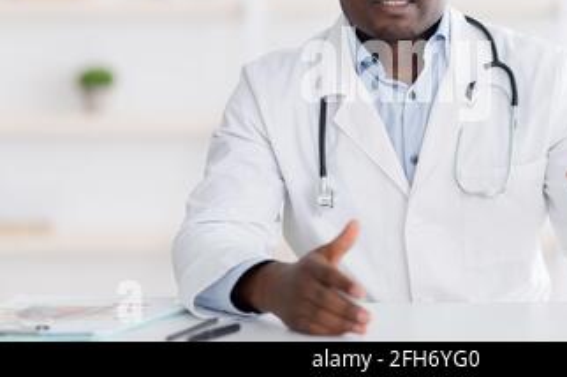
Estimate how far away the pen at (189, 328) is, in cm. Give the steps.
Opposite edges: (166, 341), (218, 318)
True span across the view ≈ 5.4 cm
Apparent span = √((218 - 166)² + (341 - 318)²) = 57 px
Focal length ≈ 1290 px
Distance = focal length × true span / apparent span = 1290 × 5.4 / 57 = 122.2 cm
